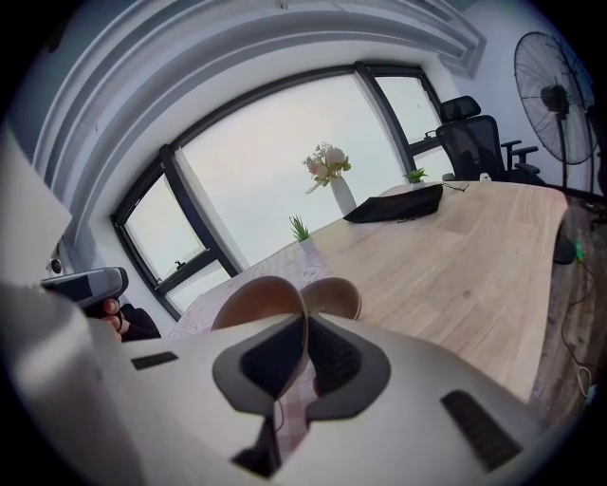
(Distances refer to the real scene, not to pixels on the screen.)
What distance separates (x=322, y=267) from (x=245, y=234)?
2.764ft

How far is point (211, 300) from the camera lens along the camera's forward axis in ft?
1.819

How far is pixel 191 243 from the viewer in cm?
97.6

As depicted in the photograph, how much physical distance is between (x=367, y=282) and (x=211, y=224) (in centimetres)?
109.5

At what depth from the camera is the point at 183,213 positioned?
81.8 centimetres

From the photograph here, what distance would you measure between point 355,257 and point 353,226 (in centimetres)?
21.3

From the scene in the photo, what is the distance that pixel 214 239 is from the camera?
91.1cm

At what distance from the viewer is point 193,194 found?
85.7 centimetres

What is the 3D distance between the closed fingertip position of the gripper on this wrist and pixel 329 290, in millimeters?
130

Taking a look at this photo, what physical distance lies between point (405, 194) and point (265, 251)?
3.207ft

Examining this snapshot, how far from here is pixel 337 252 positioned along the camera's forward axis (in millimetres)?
412

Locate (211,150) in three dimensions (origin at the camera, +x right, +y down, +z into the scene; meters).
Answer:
(-0.702, -0.673, 0.822)

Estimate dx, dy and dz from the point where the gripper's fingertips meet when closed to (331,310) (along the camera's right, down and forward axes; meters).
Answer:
(0.047, 0.059, 0.114)

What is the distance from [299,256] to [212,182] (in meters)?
0.902

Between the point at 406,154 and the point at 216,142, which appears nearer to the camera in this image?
the point at 216,142

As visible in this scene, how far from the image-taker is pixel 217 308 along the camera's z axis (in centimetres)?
45.5

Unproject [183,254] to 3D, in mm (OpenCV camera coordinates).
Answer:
(-1049, 105, 989)

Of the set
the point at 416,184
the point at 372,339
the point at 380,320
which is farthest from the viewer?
the point at 416,184

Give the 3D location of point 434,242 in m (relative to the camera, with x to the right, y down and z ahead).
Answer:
(0.266, 0.000, 0.240)

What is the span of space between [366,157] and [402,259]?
1.080 m

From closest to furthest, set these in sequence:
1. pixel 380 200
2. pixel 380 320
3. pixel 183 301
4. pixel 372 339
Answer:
1. pixel 372 339
2. pixel 380 320
3. pixel 380 200
4. pixel 183 301

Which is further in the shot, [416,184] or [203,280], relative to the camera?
[203,280]

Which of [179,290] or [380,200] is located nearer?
[380,200]

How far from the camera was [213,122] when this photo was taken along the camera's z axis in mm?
757

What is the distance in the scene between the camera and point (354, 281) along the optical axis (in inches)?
10.90

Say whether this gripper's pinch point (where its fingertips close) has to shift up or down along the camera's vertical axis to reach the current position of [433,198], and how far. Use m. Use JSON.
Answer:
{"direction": "up", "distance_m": 0.191}

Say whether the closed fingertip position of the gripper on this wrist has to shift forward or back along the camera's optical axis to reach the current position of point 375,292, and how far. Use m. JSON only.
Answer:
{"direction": "forward", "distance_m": 0.119}
